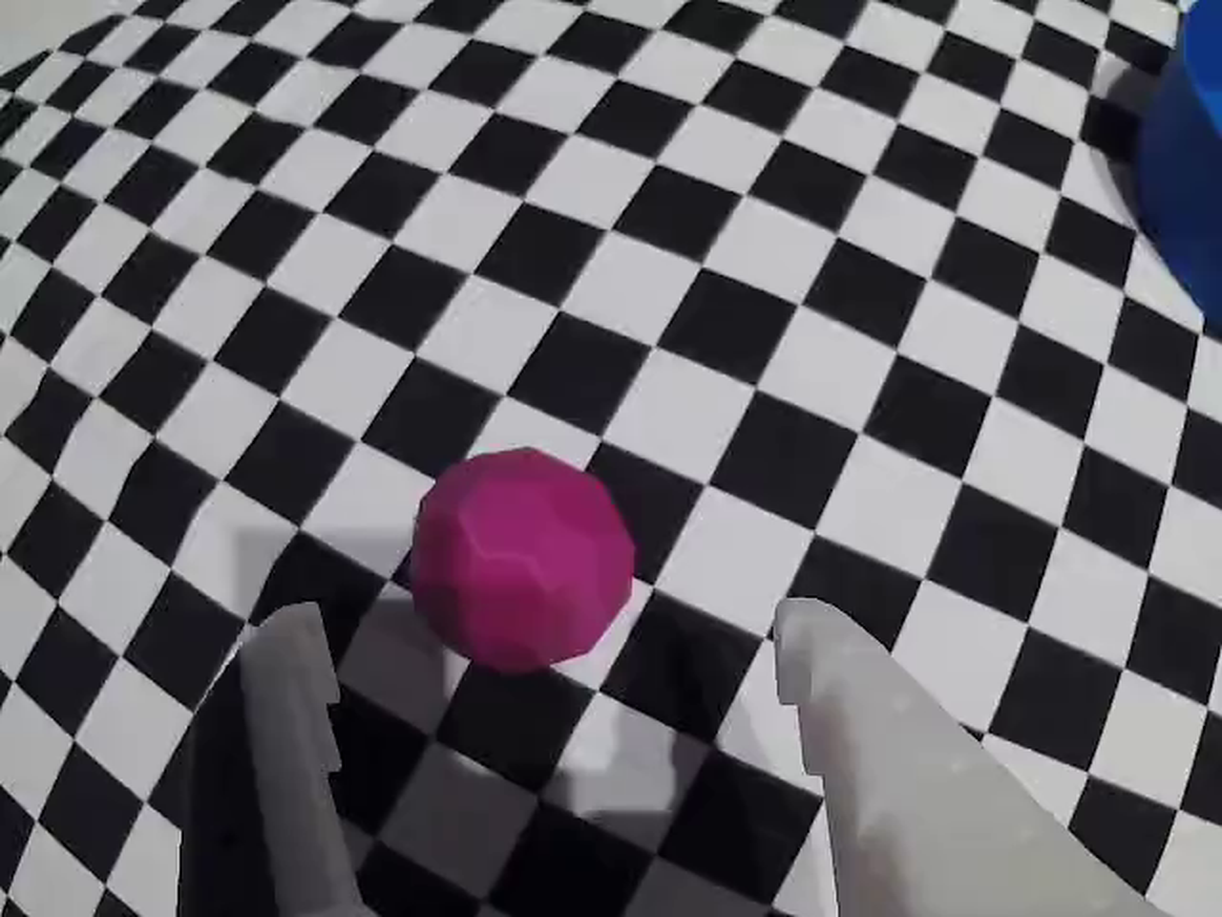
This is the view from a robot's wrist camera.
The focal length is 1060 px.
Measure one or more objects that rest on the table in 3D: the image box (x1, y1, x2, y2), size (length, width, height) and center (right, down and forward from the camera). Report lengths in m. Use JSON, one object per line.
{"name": "magenta faceted ball", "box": [411, 449, 634, 672], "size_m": [0.031, 0.030, 0.031], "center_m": [-0.013, 0.018, 0.158]}

